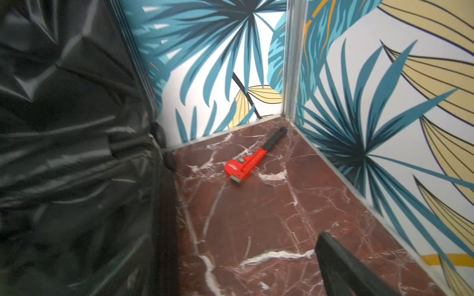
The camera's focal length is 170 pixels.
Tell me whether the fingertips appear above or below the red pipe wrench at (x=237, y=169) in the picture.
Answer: below
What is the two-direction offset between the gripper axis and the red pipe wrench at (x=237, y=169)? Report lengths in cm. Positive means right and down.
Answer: (0.8, 12.9)
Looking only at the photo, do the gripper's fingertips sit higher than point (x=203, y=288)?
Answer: yes
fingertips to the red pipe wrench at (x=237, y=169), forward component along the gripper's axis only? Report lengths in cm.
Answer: 26.2
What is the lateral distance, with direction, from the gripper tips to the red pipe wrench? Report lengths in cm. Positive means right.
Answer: 0.8
